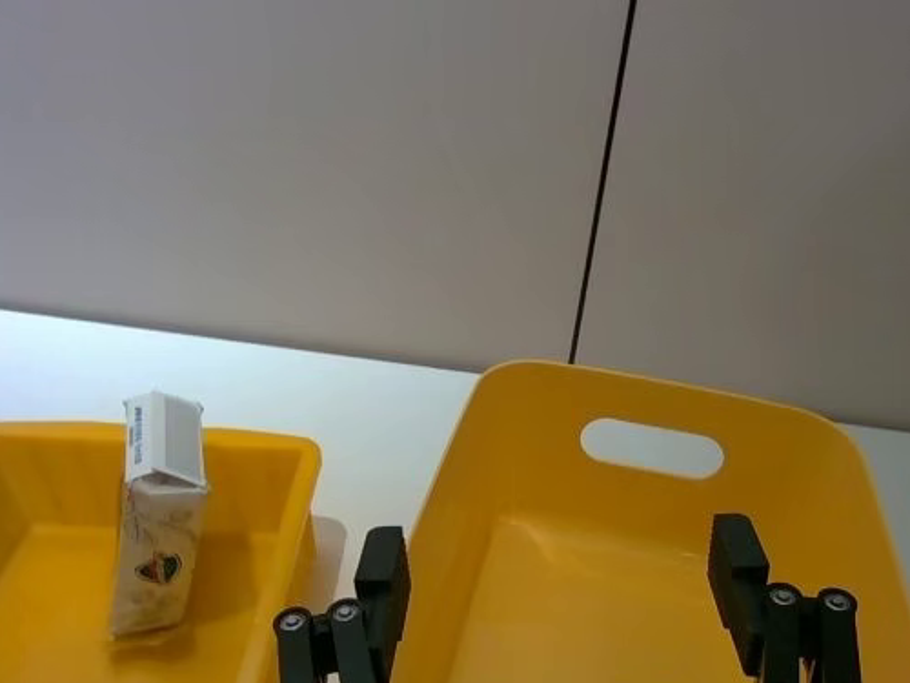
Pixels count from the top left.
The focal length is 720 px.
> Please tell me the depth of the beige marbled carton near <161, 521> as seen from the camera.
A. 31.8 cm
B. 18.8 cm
A
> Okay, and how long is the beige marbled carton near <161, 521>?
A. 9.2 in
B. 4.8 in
B
